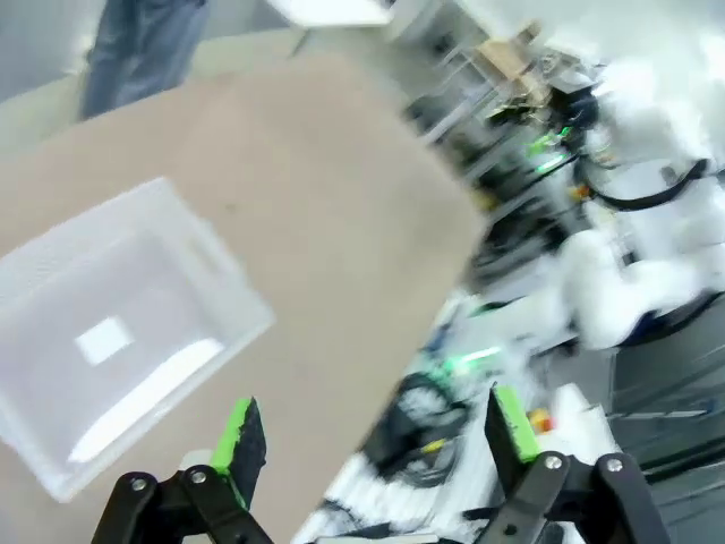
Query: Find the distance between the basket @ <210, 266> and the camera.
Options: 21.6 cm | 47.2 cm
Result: 47.2 cm
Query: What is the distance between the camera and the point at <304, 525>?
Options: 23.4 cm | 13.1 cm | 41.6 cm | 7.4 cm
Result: 41.6 cm
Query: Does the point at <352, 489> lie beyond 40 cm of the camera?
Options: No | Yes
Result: Yes
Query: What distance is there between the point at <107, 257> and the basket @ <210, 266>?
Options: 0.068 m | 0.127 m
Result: 0.127 m
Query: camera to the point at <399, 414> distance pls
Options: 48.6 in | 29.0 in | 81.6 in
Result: 29.0 in
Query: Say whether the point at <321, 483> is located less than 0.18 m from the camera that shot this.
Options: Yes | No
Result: No
